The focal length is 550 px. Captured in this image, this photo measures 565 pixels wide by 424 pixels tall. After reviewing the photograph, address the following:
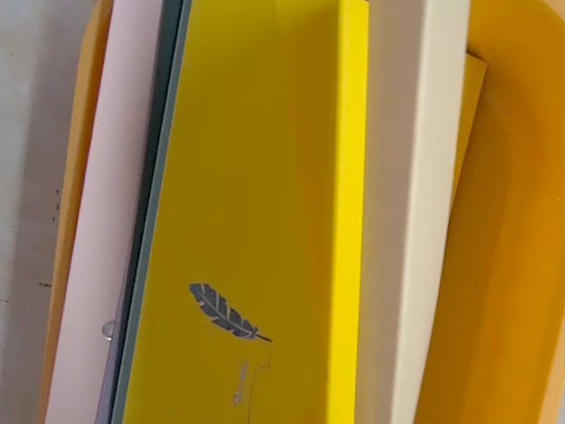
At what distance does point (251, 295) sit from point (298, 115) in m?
0.05

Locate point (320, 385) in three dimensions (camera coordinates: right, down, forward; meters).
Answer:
(0.013, 0.056, 0.181)

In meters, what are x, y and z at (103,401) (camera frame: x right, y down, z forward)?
(-0.055, 0.056, 0.174)

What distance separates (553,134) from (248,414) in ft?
0.45

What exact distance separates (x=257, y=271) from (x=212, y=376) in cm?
3.4

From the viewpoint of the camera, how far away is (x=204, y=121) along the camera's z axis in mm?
165

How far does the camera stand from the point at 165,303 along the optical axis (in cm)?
16.6

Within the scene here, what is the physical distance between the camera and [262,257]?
0.17m

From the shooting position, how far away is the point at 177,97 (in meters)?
0.16

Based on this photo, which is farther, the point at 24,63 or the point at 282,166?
the point at 24,63

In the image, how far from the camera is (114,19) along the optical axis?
173 mm

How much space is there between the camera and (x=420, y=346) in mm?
76

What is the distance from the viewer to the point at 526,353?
0.17 metres

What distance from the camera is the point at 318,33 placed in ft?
0.57

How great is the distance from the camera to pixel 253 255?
17.1 centimetres

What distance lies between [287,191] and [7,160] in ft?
0.51

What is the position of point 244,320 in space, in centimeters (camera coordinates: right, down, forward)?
(-1.1, 3.2, 17.2)

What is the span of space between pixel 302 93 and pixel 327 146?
0.053ft

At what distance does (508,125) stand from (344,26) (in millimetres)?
83
